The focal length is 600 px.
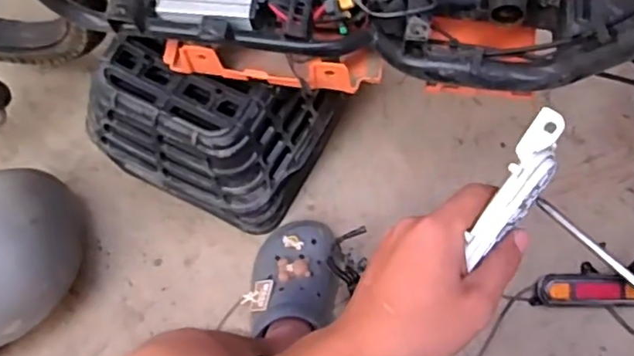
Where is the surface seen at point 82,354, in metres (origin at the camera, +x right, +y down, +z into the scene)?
(-0.319, 0.245, 0.847)

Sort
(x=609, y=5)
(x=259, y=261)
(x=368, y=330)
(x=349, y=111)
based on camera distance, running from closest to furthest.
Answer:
(x=368, y=330), (x=609, y=5), (x=259, y=261), (x=349, y=111)

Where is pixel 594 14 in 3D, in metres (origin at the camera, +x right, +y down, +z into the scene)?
(0.305, -0.178, 0.651)

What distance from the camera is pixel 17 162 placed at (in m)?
0.972

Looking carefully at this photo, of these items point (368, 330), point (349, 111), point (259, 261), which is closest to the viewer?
point (368, 330)

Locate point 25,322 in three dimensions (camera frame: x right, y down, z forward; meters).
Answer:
(-0.339, 0.173, 0.738)

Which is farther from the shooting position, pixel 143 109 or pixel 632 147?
pixel 632 147

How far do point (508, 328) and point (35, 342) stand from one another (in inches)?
25.62

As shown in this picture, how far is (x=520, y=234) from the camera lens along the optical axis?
0.342 m

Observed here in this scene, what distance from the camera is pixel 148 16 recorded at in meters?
0.672

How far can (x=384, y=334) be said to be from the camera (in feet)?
0.993

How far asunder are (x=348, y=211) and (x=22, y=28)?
0.552 m

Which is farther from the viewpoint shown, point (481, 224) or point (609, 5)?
point (609, 5)

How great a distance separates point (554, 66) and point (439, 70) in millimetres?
118

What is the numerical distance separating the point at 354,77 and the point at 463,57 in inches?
5.24

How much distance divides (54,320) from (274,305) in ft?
1.051

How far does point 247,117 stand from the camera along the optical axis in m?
0.705

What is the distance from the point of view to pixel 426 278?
307 millimetres

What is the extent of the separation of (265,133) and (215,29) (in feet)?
0.457

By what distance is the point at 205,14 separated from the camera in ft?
2.157

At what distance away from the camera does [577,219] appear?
862 millimetres

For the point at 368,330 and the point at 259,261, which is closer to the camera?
the point at 368,330

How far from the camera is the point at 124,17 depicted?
2.135 feet
